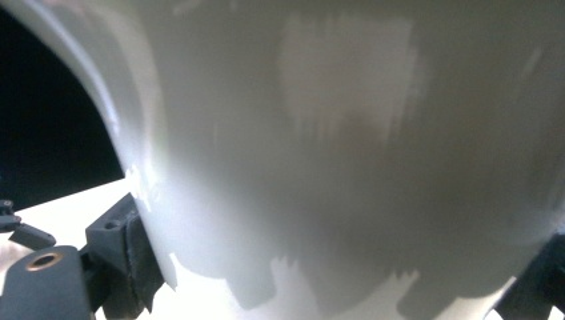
Of point (16, 300) and point (36, 242), the more distant from the viewpoint is point (36, 242).
From the viewpoint of this photo, point (139, 260) is 0.070 m away.
Straight-line distance, point (139, 260) to point (36, 242): 0.357 m.
The depth of point (117, 258) is 0.067 m.
A straight line from point (57, 208) to point (65, 226) would be 0.045 m long.
